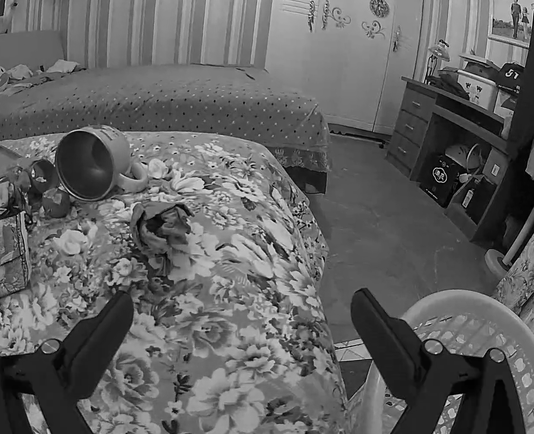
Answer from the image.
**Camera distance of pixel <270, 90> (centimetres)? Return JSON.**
{"result_cm": 95.3}

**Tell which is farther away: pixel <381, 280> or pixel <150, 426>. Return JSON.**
{"result": "pixel <381, 280>"}

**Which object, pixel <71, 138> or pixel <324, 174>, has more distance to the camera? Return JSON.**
{"result": "pixel <324, 174>"}

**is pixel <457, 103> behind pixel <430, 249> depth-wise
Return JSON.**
{"result": true}

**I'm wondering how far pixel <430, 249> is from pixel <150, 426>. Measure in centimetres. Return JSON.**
{"result_cm": 134.4}

